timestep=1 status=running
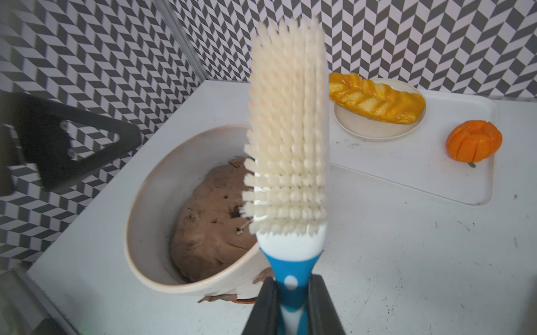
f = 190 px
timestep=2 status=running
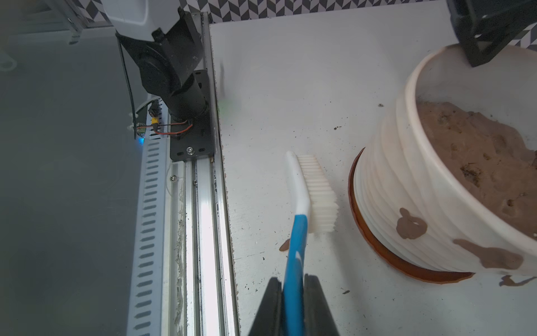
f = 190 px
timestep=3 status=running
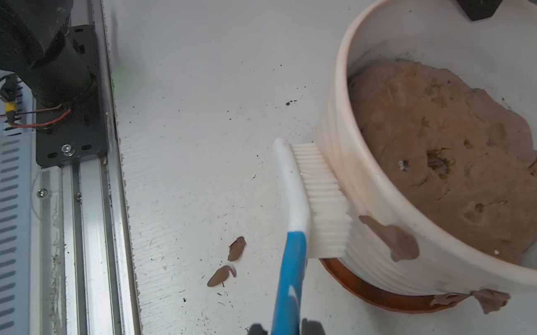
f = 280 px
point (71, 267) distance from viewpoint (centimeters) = 26.1
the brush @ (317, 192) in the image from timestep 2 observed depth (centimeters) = 13.4
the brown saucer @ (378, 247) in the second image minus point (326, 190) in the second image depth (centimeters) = 11.0
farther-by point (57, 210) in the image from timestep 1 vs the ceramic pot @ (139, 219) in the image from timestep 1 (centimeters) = 23.9
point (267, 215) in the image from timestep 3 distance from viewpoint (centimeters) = 30.0
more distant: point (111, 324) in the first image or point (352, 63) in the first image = point (352, 63) in the first image
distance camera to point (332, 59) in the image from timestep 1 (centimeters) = 50.0
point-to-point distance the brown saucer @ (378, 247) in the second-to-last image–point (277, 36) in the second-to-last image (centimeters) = 45.4
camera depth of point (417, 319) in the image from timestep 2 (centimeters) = 23.5
